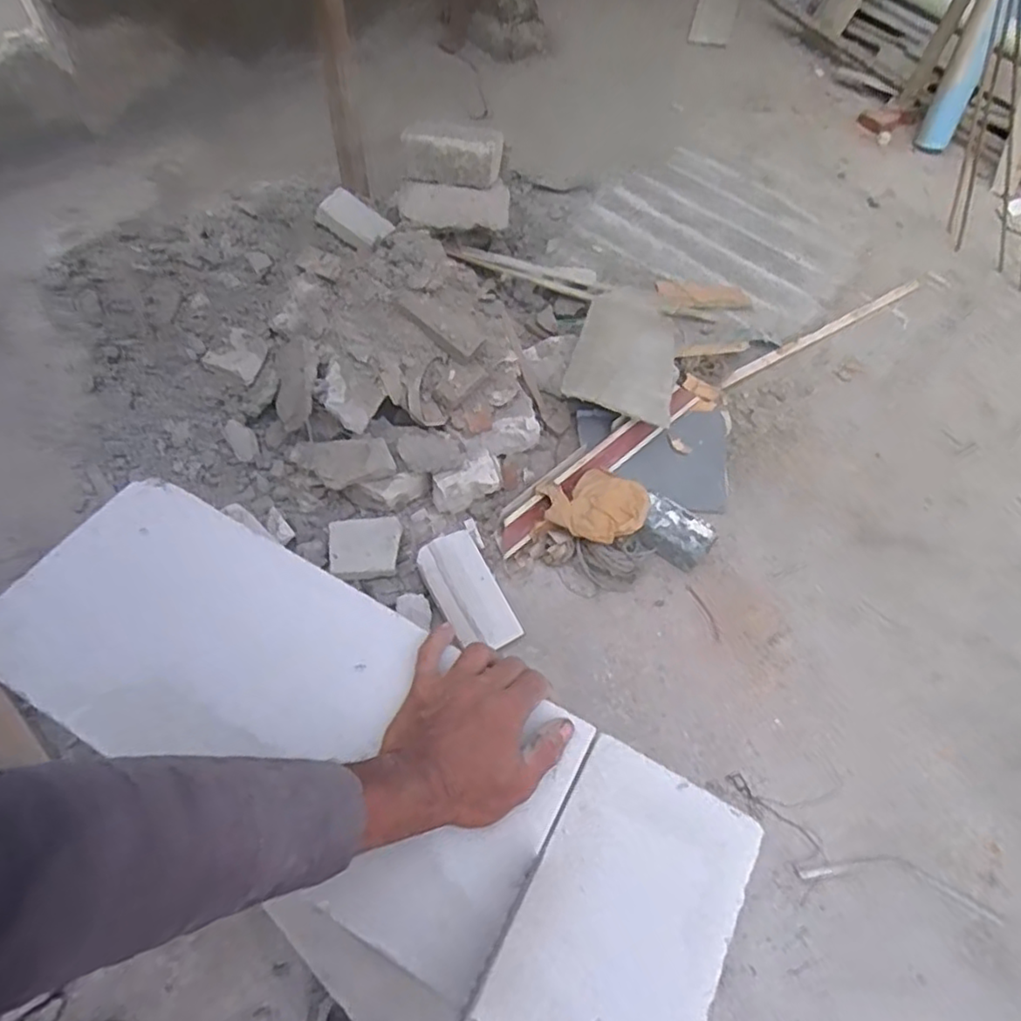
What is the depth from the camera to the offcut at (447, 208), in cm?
125.9
